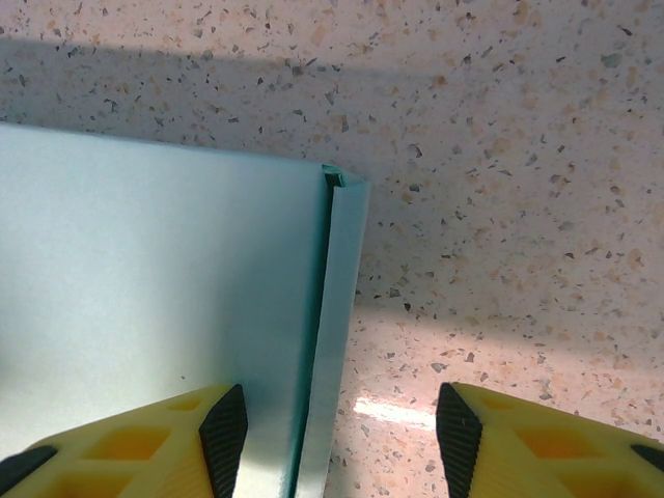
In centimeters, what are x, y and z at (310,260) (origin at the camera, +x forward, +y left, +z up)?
(9.2, 0.5, -0.2)

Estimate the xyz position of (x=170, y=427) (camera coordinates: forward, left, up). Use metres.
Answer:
(0.069, 0.028, -0.030)

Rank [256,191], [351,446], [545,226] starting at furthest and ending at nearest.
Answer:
[351,446] → [545,226] → [256,191]

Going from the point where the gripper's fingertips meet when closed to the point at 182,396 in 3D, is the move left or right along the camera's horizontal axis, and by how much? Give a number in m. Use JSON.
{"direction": "left", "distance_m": 0.032}

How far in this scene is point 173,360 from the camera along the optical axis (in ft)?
0.32

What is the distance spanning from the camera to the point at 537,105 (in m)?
0.11

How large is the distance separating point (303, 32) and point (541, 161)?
0.250 ft

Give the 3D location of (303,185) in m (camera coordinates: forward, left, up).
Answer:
(0.090, 0.007, 0.015)

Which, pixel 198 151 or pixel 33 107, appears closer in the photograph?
pixel 198 151

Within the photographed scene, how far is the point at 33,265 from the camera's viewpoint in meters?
0.10

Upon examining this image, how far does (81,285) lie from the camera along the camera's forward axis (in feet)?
0.33

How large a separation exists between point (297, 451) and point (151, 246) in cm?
6.3

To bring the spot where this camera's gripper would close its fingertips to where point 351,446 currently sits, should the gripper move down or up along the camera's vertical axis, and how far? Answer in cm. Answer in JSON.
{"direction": "down", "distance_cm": 3.0}

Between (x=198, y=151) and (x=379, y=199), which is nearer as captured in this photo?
(x=198, y=151)

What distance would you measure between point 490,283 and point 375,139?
5.3cm

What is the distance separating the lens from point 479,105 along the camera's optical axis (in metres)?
0.11

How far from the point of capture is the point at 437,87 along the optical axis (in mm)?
112

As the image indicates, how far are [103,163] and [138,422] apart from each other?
0.06 metres

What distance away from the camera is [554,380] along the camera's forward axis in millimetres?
118

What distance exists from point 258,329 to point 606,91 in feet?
0.35

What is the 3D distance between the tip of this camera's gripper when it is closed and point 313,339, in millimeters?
16

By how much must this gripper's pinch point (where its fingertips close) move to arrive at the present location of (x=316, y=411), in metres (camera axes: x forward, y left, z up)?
(0.009, 0.006, -0.005)

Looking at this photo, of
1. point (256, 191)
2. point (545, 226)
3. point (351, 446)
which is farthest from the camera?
point (351, 446)

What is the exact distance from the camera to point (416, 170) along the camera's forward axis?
116 mm

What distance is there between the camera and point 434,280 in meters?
0.12

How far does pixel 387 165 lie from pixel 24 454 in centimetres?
10.1
